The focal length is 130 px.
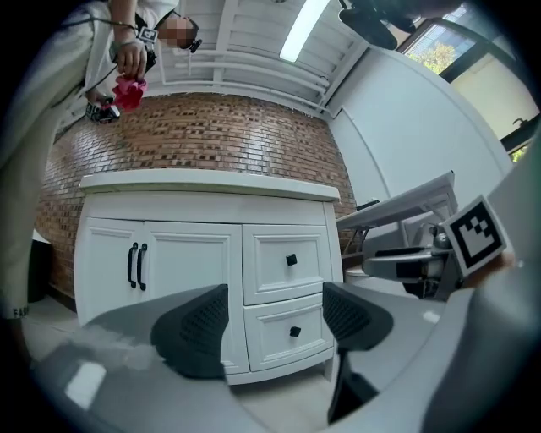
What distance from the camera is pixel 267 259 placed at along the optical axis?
0.352 meters

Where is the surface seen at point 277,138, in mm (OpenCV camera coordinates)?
(60, -764, 1115)

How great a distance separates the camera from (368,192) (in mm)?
999

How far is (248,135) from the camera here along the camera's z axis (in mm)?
1031

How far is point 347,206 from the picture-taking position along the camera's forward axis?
109.0cm

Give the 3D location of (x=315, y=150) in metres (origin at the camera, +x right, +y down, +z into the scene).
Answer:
(0.463, -0.706, 1.208)

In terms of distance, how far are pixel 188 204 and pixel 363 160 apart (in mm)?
1452

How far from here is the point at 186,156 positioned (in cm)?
82.4

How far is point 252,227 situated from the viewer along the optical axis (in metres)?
0.359

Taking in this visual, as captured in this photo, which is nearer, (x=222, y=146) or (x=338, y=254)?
(x=338, y=254)

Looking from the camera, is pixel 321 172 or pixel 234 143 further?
pixel 321 172

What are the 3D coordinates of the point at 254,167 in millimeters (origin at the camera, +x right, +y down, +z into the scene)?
(-136, -393, 950)

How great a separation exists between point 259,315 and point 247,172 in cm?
88.5

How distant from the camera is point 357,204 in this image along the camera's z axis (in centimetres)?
110.3

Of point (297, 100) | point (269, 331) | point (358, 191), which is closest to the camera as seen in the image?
point (269, 331)

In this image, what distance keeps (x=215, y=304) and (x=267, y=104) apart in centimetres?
188.8

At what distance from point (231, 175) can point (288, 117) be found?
145.9cm

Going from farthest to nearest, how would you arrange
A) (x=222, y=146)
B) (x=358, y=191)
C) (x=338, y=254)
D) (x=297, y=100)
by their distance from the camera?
1. (x=297, y=100)
2. (x=358, y=191)
3. (x=222, y=146)
4. (x=338, y=254)

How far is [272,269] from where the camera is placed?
0.348 metres

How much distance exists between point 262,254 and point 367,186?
3.953 ft

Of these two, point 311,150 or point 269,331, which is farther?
point 311,150

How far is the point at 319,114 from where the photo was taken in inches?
59.68

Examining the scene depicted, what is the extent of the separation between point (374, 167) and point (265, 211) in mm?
1198
